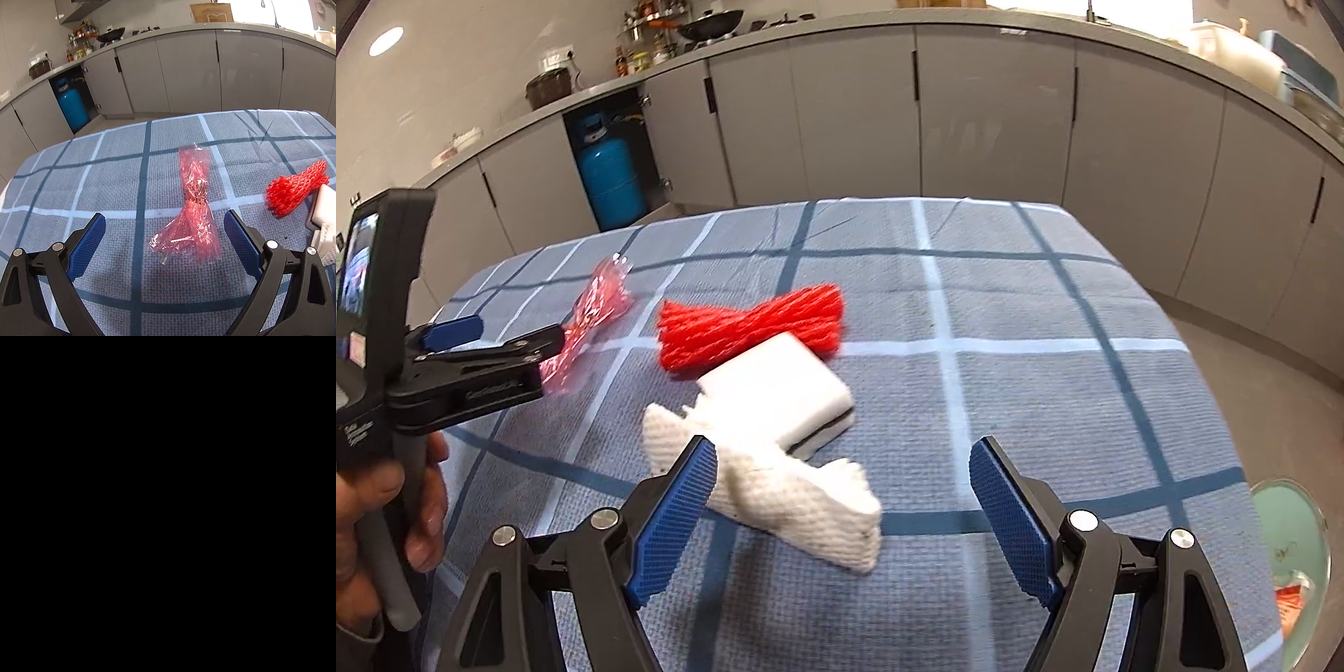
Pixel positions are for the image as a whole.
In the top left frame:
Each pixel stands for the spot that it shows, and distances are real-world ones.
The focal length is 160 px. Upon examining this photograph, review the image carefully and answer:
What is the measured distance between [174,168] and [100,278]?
0.168 m

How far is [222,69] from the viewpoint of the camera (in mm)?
866

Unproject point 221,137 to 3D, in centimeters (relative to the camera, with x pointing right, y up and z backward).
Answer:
(8.8, 5.0, -24.7)

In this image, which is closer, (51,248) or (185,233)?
(51,248)

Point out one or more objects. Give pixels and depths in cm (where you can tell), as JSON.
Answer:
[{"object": "blue gas cylinder", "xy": [72, 106], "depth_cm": 133.0}, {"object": "crinkled red cellophane wrapper", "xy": [195, 206], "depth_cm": 14.6}, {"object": "checked tablecloth", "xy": [113, 186], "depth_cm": 21.6}, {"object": "red foam net", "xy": [294, 188]}, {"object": "white foam block", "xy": [328, 209]}]

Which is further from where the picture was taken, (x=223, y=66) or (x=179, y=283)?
(x=223, y=66)

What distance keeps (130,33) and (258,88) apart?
1309 millimetres

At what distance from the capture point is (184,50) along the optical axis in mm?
870

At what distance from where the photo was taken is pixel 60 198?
21.4 cm

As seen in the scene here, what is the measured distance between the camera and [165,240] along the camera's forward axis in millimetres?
142

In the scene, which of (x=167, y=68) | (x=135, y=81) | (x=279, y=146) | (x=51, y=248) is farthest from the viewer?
(x=135, y=81)

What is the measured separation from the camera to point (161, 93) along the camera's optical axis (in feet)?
3.928

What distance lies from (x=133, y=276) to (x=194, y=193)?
0.338 ft

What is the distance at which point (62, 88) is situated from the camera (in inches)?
48.46

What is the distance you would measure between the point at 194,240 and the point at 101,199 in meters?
0.136

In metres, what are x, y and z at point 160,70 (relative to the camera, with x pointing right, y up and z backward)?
(-0.055, 0.740, -1.046)

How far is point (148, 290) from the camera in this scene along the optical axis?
114 millimetres

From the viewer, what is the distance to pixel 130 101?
1.378m
